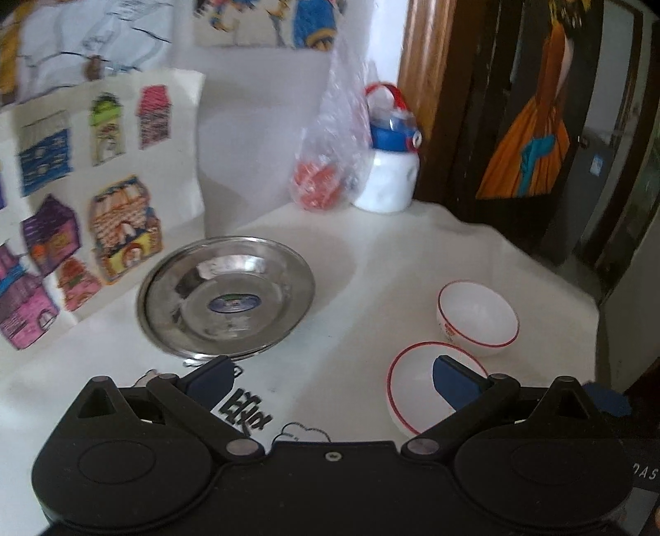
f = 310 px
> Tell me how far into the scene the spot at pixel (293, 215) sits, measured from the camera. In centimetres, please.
42.8
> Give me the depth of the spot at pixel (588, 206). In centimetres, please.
133.8
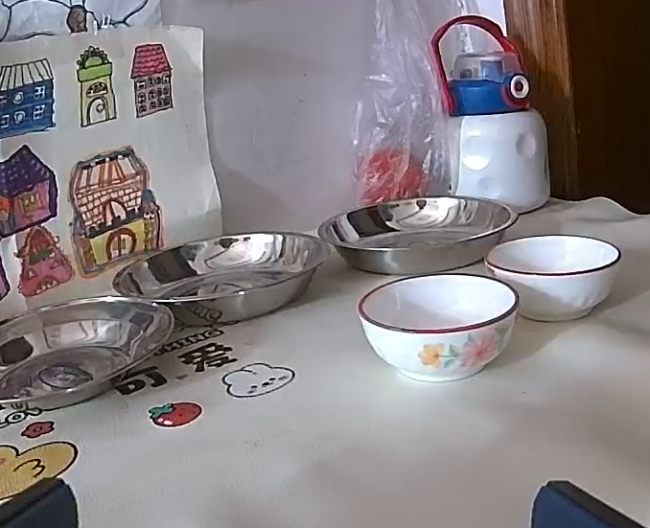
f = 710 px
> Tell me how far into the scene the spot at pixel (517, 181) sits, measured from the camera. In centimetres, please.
65.2
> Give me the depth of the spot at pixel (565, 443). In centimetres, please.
29.4
